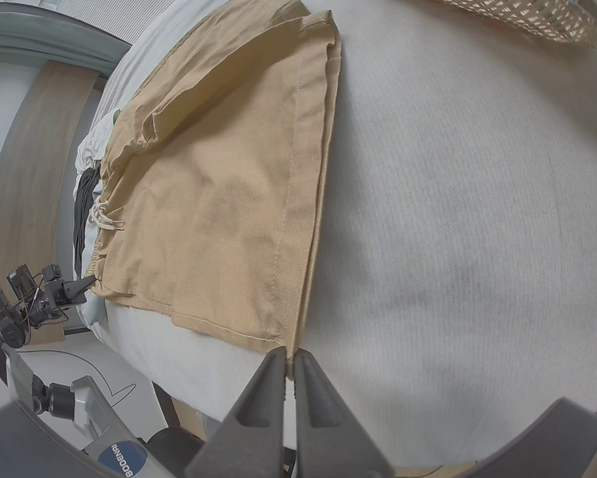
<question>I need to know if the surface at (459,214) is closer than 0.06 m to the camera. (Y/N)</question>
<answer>N</answer>
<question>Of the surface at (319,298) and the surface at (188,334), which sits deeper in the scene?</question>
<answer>The surface at (188,334), by depth.</answer>
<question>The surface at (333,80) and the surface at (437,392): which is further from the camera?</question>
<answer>the surface at (333,80)</answer>
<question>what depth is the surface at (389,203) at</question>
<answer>It's 0.100 m away.</answer>
